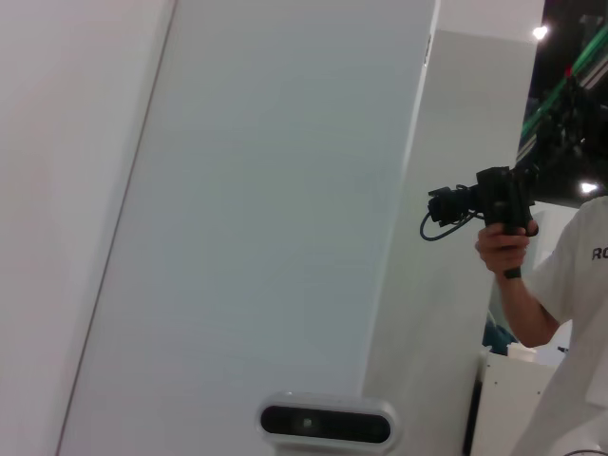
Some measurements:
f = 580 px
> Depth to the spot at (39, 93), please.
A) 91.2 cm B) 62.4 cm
B
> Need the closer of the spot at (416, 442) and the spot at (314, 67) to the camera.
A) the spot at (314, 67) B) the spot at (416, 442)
A
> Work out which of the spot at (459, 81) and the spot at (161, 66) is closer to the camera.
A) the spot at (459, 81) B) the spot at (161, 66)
B
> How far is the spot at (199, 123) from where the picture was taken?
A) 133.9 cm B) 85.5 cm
B
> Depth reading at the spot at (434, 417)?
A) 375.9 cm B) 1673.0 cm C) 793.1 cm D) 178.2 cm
D
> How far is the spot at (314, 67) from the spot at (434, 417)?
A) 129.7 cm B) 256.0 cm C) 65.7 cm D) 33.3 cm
A
